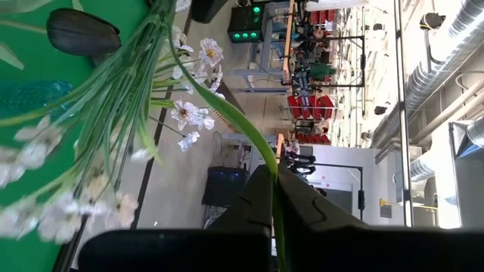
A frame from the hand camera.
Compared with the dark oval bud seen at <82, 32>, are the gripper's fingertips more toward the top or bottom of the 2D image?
bottom
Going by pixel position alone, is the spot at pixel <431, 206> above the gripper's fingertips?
no
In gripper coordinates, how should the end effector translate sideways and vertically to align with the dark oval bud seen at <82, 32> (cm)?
left: 12.2 cm and up: 6.3 cm
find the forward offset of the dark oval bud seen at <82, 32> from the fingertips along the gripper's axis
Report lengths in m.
0.088 m
